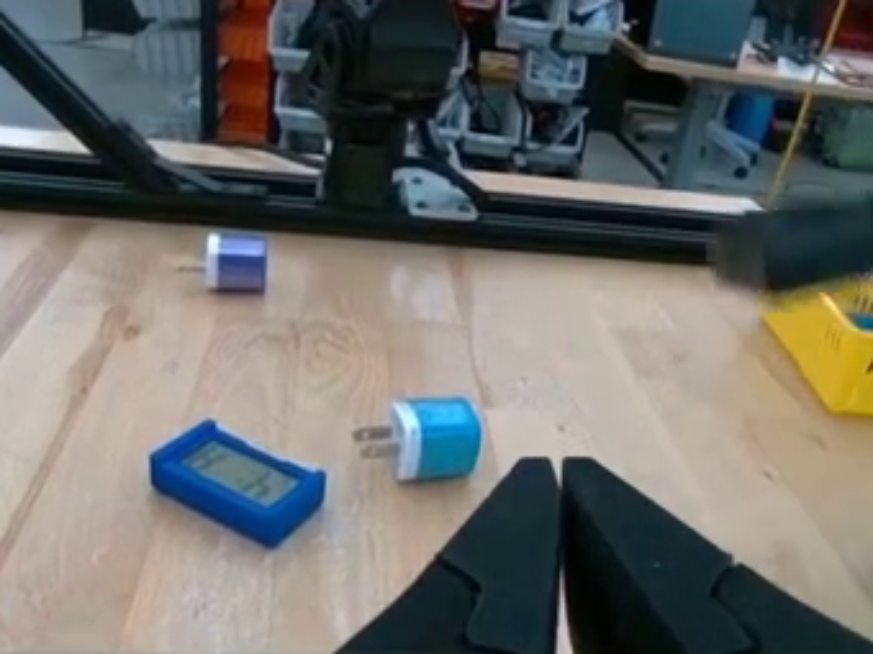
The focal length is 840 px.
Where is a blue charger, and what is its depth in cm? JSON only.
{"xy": [432, 434], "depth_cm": 35.0}
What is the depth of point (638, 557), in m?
0.076
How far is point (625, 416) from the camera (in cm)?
43.3
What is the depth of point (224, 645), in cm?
27.3
